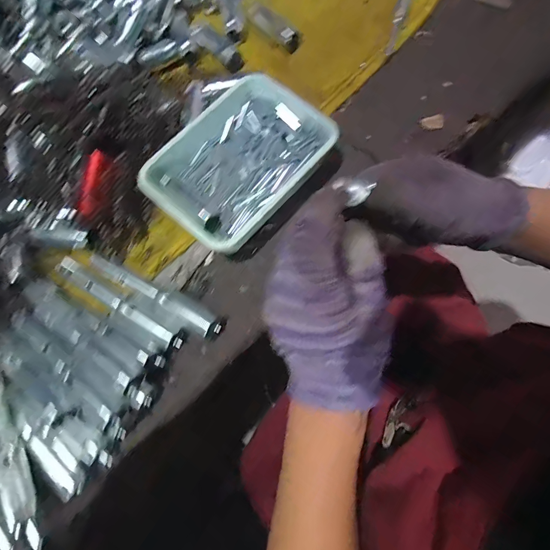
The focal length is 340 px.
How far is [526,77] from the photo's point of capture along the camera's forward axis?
457 millimetres

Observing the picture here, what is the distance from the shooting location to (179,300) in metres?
0.318

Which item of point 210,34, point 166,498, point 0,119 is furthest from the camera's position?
point 166,498

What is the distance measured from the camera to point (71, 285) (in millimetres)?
329

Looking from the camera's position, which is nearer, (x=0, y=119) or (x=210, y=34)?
(x=0, y=119)

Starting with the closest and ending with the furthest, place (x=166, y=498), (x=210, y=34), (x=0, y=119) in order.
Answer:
1. (x=0, y=119)
2. (x=210, y=34)
3. (x=166, y=498)

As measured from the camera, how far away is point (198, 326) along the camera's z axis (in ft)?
1.009

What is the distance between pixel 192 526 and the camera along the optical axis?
45.4cm

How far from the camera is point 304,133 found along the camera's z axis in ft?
1.142

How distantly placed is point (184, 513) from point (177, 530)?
0.022m

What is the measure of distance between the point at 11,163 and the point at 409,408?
0.439m

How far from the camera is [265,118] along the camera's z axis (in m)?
0.361

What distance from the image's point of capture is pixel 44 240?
336 millimetres

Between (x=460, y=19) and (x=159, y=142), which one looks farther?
(x=460, y=19)

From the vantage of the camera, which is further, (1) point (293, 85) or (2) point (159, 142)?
(1) point (293, 85)

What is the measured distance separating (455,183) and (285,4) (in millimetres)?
364

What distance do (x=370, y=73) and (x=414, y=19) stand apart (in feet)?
0.285

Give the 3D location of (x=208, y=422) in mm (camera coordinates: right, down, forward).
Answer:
(-110, 242, 562)

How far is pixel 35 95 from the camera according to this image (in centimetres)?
33.9

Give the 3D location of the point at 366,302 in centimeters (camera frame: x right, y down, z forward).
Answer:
(5.1, 1.5, 19.0)

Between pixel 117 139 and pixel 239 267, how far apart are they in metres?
0.181

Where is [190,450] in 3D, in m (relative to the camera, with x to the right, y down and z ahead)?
(-0.130, 0.269, 0.527)

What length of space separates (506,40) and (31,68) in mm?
572
